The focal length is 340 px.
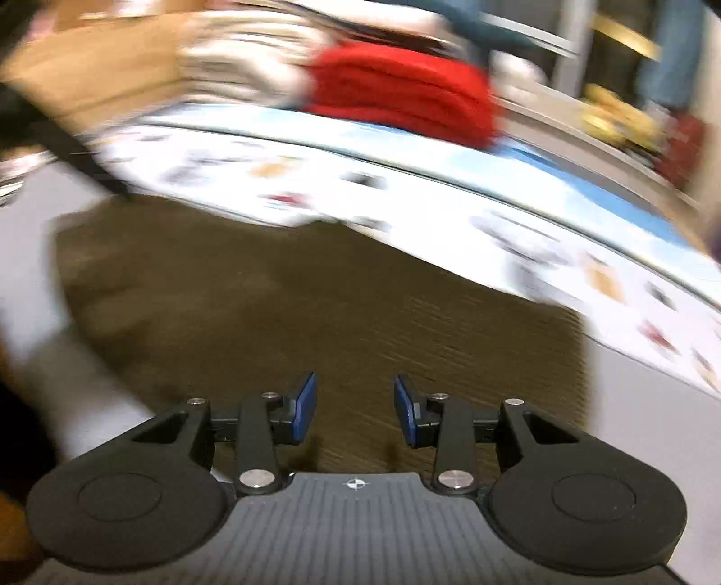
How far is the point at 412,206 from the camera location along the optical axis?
1.717 ft

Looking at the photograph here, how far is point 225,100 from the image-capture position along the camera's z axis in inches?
37.99

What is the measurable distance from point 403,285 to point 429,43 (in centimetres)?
88.6

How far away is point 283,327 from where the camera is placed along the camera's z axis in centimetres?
28.1

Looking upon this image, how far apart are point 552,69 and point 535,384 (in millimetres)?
2231

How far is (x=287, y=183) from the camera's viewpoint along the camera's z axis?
53.8 cm

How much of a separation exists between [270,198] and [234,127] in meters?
0.457

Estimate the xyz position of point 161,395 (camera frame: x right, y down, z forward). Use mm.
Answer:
(-150, 72, 220)

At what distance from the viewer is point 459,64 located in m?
0.780

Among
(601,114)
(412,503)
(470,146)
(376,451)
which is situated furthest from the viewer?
(601,114)

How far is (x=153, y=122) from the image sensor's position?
32.32 inches

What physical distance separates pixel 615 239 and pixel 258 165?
2.506 feet

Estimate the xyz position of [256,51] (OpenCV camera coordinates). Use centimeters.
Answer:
(-32.8, -82.0, 83.2)

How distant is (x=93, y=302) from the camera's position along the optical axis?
265 millimetres

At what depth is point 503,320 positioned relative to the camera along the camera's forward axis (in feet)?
0.904

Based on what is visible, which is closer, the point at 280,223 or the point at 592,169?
the point at 280,223

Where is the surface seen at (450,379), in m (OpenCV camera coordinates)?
(0.070, 0.058, 0.241)

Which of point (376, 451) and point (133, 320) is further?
point (133, 320)

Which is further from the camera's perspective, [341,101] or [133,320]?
[341,101]

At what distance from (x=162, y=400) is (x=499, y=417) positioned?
233 mm

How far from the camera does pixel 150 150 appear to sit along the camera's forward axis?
2.116ft

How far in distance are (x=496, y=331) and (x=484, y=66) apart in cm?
97.7

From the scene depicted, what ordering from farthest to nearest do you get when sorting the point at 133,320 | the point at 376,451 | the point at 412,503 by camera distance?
the point at 133,320 → the point at 376,451 → the point at 412,503
